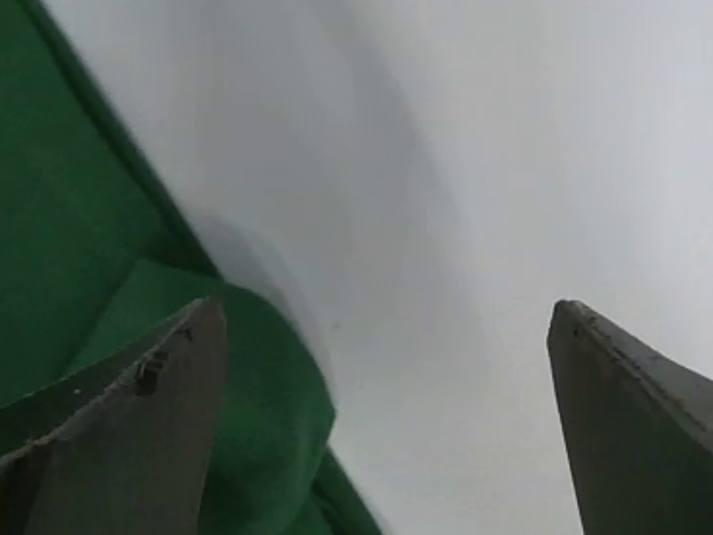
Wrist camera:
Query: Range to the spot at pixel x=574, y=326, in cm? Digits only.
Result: 13.6
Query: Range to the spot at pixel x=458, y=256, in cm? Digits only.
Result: 21.0
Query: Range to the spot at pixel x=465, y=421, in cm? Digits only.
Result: 22.1
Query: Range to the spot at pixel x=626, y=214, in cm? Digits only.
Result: 20.9
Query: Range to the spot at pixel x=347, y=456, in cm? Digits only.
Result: 22.3
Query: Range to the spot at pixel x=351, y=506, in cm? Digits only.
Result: 22.7
